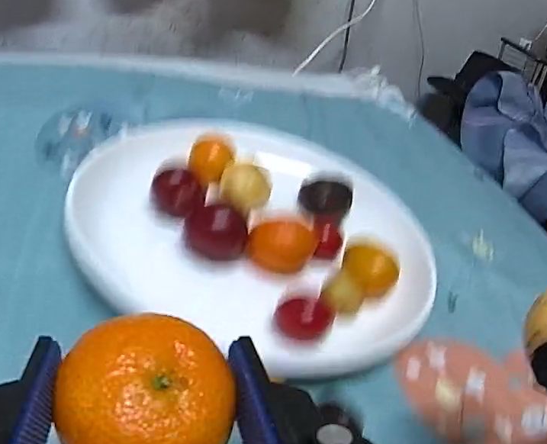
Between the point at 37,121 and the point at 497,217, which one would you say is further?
the point at 497,217

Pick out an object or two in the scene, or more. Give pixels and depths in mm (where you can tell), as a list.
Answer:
- orange mandarin (145, 402): 89 mm
- white plate (112, 262)

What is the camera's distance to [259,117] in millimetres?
523

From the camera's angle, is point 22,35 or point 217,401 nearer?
point 217,401

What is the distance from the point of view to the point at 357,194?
398mm

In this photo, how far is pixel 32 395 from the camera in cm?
8.3

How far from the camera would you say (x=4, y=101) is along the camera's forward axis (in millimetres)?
401

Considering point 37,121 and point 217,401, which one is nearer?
point 217,401

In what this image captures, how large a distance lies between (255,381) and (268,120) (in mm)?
448

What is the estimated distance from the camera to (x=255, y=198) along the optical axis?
1.141ft

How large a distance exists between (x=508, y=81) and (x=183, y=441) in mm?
1242

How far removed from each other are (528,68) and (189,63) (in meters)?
1.21

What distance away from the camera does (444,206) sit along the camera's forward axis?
452 mm

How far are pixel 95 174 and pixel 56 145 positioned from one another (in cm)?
9.6

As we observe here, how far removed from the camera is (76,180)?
285mm

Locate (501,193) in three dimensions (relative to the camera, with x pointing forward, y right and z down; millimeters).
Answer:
(541, 292, -35)

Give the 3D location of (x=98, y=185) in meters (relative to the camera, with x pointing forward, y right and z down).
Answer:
(0.306, -0.119, -0.026)

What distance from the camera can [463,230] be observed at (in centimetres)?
42.5
